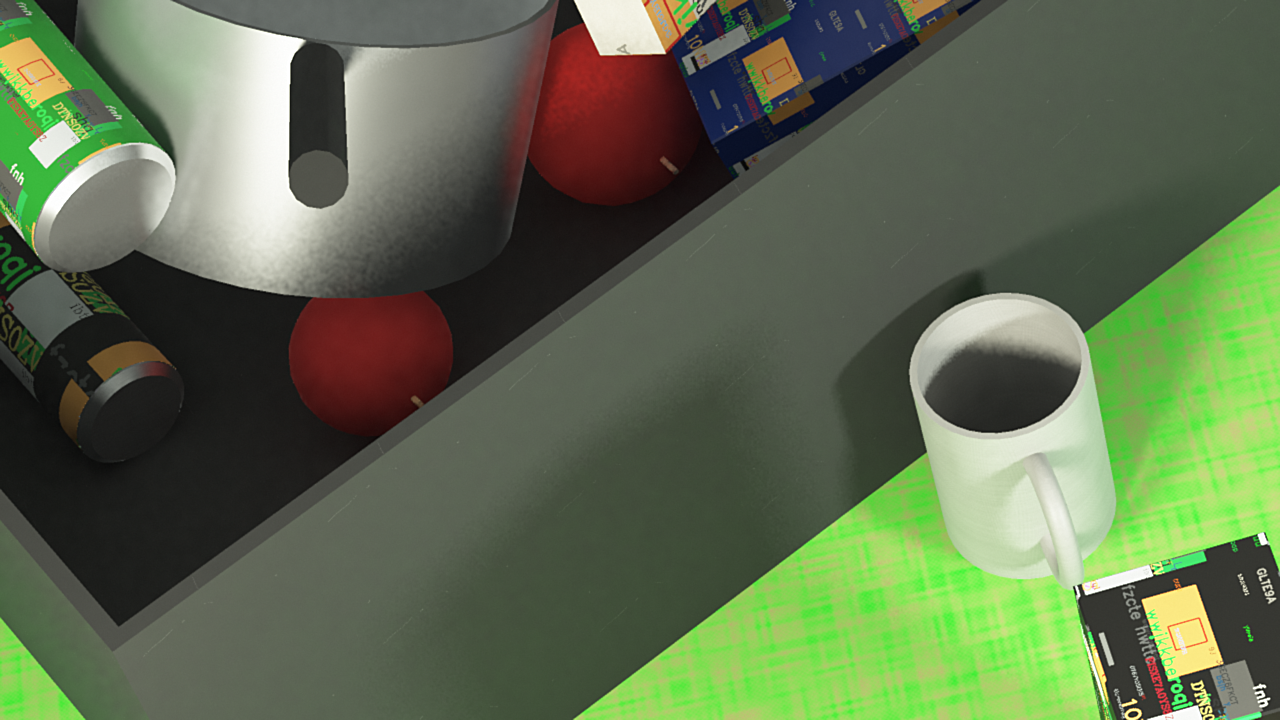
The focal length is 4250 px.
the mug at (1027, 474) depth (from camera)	1.66 m
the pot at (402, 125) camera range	1.71 m
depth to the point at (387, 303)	1.78 m
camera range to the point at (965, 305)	1.68 m
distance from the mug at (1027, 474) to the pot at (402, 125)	0.29 m
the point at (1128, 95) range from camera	1.70 m
